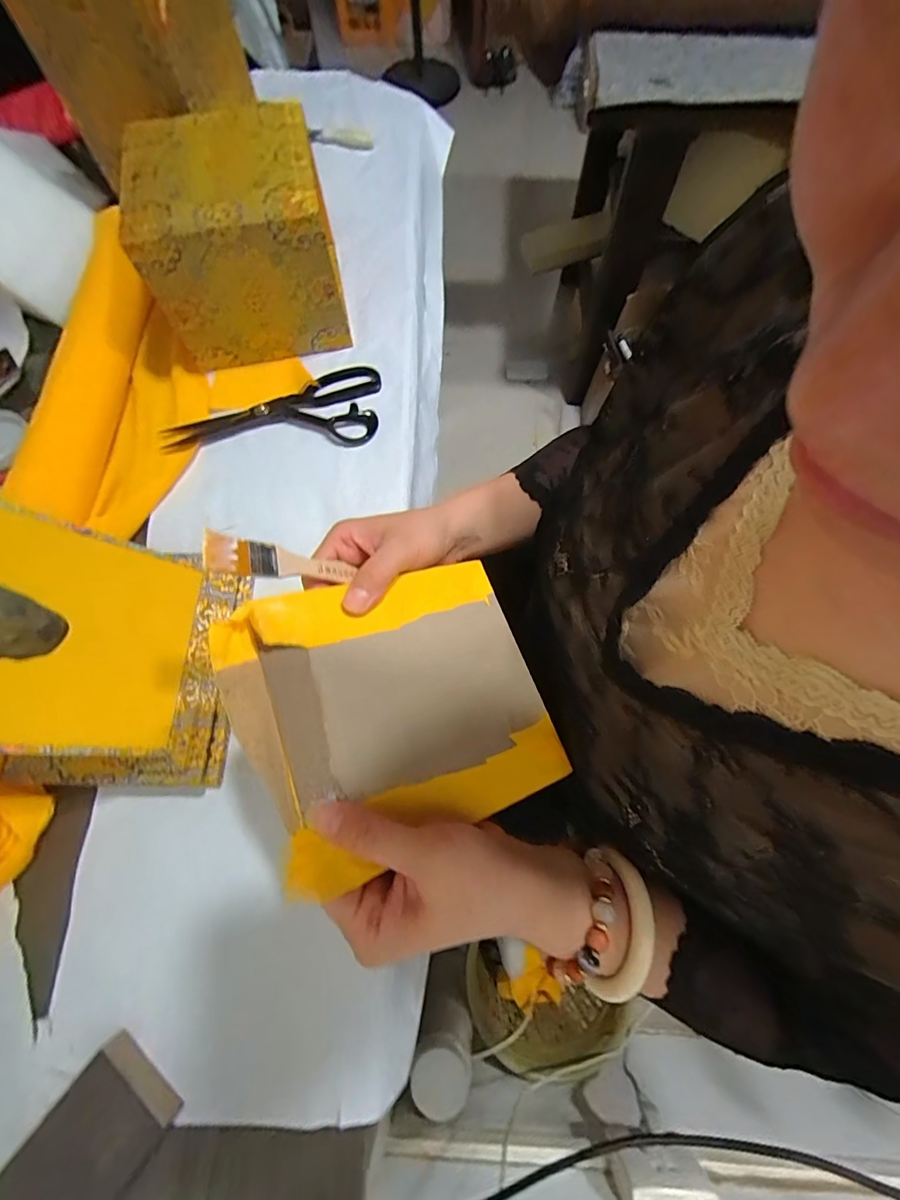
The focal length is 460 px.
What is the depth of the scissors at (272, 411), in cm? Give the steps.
Opposite edges: (162, 433), (376, 432)
Physical size across the view ≈ 23.9 cm
Size in the image = √((376 − 162)² + (433 − 432)²) = 214 px
Depth = focal length × physical size ÷ size in the image = 460 × 23.9 ÷ 214 = 51.4 cm
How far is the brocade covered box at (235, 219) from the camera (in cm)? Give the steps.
Opposite edges: (199, 111), (247, 366)
Physical size across the view ≈ 28.5 cm
Size in the image = √((247 − 199)² + (366 − 111)²) = 259 px
Depth = focal length × physical size ÷ size in the image = 460 × 28.5 ÷ 259 = 50.6 cm
